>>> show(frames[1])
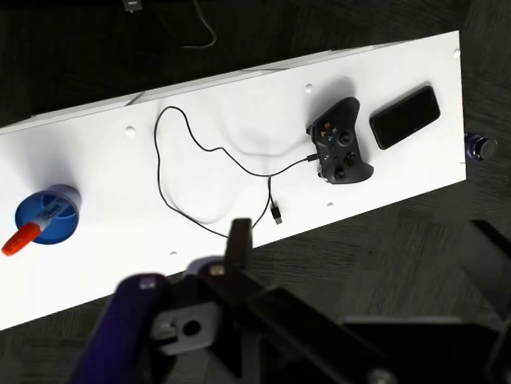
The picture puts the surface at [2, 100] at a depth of one hundred fourteen centimetres.
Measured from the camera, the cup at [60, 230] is fifty-eight centimetres away.
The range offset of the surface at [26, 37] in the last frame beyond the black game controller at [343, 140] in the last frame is forty-five centimetres.
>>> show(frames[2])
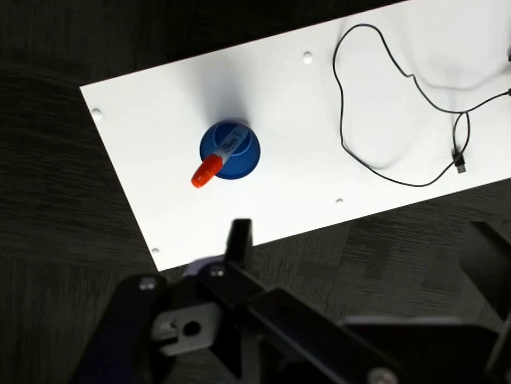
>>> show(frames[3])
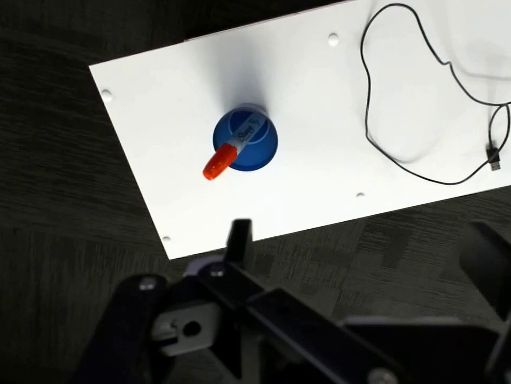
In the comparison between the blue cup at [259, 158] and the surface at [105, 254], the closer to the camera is the blue cup at [259, 158].
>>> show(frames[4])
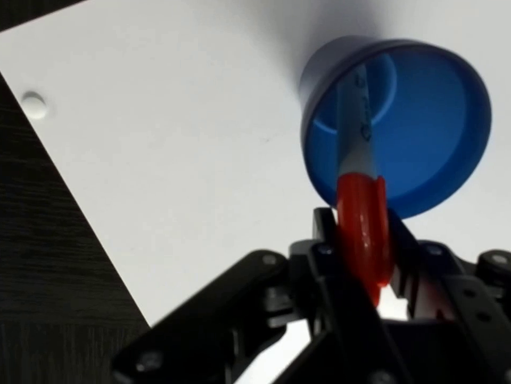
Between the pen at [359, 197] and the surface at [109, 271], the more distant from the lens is the surface at [109, 271].
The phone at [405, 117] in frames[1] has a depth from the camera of seventy-two centimetres.
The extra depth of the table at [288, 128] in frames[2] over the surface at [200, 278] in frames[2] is forty-five centimetres.
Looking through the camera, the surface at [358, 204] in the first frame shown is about seventy-five centimetres away.
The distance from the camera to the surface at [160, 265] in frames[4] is twenty-seven centimetres.
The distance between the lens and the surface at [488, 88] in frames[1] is one hundred forty-nine centimetres.
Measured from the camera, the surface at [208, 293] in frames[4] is ten centimetres away.
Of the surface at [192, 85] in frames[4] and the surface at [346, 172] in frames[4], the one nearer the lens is the surface at [346, 172] in frames[4].
